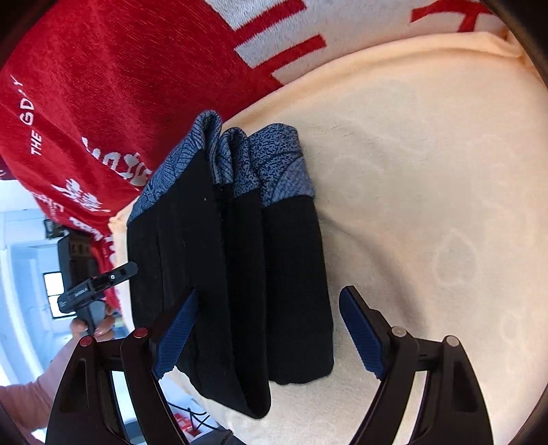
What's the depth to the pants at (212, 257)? The pants at (212, 257) is at a depth of 11.3 centimetres.
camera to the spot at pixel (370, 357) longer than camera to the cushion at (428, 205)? no
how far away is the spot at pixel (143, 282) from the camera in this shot From where the picture was taken, the spot at pixel (143, 282) is about 22.5 centimetres away.
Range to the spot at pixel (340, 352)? Relative to the camera, the spot at pixel (340, 352) sits at a depth of 12.2 centimetres.
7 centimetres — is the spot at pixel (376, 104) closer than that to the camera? no
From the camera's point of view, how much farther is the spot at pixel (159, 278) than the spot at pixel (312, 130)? Measured from the camera, the spot at pixel (159, 278) sits behind the spot at pixel (312, 130) by 4.9 centimetres.
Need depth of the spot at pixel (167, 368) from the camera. The distance from the camera to the spot at pixel (167, 368) is 6.6 centimetres.
